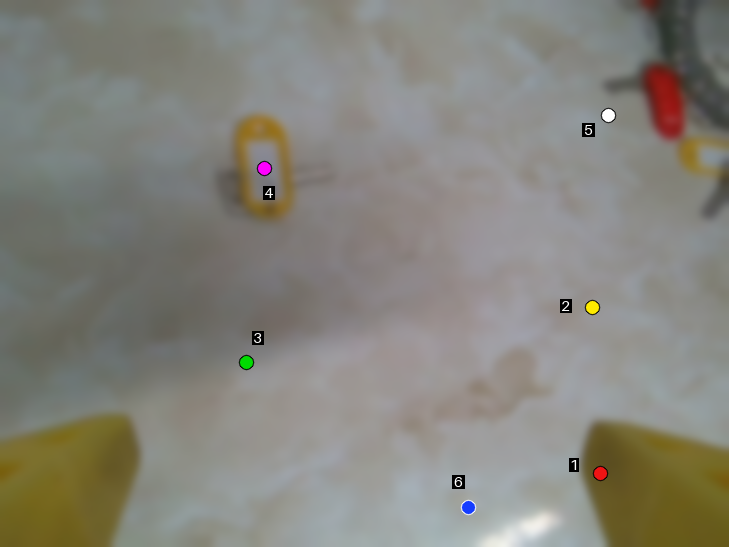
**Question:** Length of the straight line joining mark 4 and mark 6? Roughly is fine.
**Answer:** 175mm

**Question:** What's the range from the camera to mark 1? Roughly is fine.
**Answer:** 88mm

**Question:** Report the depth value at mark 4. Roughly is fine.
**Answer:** 199mm

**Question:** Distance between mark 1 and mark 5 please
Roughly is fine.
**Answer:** 242mm

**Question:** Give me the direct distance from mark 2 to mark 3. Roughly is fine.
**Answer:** 177mm

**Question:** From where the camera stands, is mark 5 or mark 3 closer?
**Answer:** Mark 3

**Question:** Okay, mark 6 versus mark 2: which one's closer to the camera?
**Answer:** Mark 6

